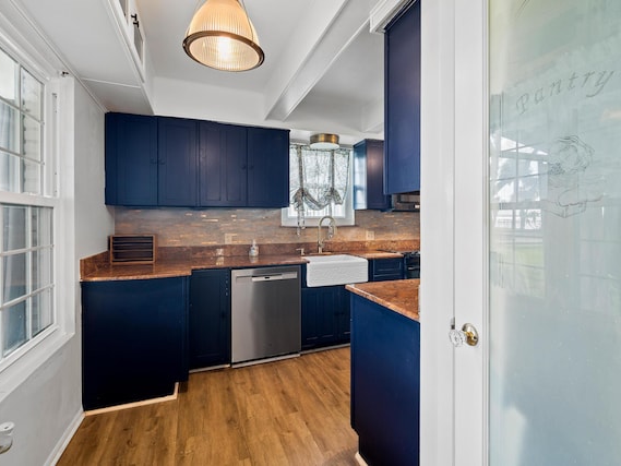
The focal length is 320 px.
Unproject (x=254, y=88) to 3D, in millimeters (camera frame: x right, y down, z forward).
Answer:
(-538, -1410, 3131)

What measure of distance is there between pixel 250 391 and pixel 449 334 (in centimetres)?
192

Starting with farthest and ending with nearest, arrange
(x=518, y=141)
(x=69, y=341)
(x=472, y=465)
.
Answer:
(x=69, y=341) > (x=472, y=465) > (x=518, y=141)

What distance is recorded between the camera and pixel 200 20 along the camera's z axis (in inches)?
55.5

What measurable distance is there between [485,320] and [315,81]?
6.46 ft

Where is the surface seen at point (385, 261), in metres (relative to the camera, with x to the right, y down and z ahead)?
(0.81, 0.30, 3.37)

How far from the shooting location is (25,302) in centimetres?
173

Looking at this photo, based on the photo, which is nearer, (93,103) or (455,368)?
(455,368)

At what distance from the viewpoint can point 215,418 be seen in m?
2.11

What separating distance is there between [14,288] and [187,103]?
207cm

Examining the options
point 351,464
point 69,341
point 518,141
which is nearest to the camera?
point 518,141

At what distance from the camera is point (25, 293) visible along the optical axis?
5.63ft

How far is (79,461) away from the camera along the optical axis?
5.79ft

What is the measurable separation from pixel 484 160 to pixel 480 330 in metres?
0.49

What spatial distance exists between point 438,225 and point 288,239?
2.72m

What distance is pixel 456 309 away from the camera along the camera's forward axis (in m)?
0.98

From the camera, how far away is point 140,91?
2312 mm

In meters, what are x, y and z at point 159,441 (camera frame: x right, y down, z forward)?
(-0.88, 1.22, 1.90)

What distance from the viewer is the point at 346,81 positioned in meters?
2.92

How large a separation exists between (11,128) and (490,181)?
214 centimetres

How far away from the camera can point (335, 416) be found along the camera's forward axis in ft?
6.88

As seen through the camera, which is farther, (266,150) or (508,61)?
(266,150)

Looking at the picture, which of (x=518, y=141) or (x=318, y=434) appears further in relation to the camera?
(x=318, y=434)
